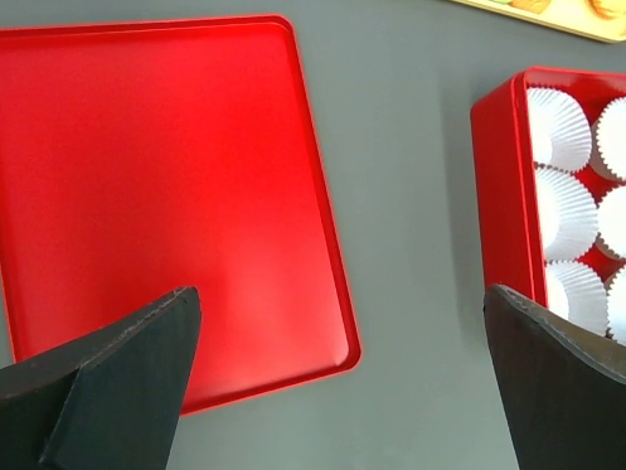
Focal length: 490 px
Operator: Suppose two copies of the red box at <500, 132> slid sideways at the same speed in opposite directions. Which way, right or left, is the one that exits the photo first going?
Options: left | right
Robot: right
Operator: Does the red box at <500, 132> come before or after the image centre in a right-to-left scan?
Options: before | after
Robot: before
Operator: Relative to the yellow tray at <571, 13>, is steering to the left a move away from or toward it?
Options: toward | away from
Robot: away from
